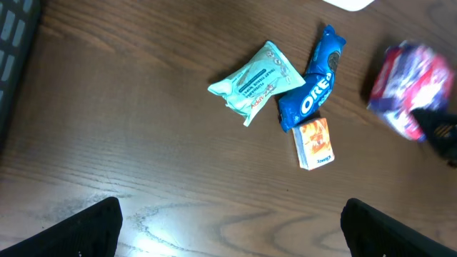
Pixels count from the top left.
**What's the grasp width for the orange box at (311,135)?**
About 54 millimetres.

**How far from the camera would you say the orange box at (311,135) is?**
About 361 millimetres.

